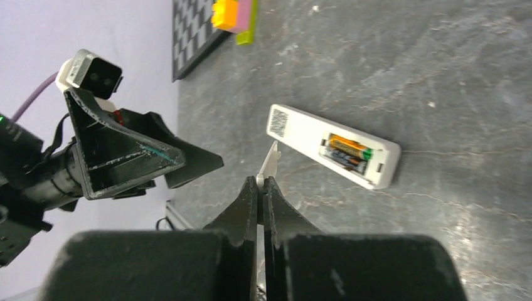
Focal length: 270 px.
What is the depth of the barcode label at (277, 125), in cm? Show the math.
Actual size ≈ 2.5 cm
Endpoints: (276, 134), (281, 111)
Size in the image = √((281 - 276)² + (134 - 111)²) = 24 px
Depth = focal length × actual size / size in the image = 270 × 2.5 / 24 = 28.1 cm
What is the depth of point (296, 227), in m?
0.080
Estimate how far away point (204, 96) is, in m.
0.538
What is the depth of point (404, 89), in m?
0.194
